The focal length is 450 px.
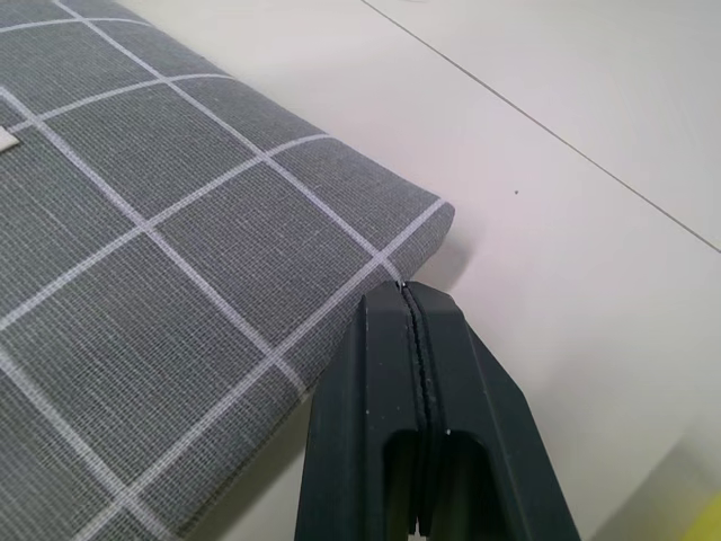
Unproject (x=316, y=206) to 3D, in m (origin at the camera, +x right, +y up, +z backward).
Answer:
(-0.009, 0.015, -0.107)

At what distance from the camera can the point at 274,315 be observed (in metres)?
0.091

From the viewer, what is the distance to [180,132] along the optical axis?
112mm

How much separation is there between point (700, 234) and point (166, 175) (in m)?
0.183

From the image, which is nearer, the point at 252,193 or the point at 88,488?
the point at 88,488

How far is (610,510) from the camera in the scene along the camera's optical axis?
10.2 cm

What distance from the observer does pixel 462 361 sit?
6.7 centimetres

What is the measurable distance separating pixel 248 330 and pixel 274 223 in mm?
27

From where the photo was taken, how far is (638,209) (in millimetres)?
167

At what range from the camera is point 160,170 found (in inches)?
4.10

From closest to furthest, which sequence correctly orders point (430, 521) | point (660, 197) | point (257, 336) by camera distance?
1. point (430, 521)
2. point (257, 336)
3. point (660, 197)

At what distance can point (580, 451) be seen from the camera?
0.354ft

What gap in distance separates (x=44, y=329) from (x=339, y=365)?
56 millimetres

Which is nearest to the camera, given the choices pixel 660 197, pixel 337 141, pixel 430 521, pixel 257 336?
pixel 430 521

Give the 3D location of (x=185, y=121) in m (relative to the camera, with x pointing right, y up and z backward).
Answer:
(-0.044, 0.039, -0.115)

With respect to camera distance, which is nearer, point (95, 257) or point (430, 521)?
point (430, 521)

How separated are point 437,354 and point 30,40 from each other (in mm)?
143

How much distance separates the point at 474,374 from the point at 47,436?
2.79 inches

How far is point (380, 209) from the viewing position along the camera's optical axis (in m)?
0.112

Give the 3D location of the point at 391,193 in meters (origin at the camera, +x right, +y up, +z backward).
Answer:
(0.010, 0.020, -0.116)

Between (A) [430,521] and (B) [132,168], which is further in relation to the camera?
(B) [132,168]

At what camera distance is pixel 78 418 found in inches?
2.97

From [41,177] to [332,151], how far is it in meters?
0.069
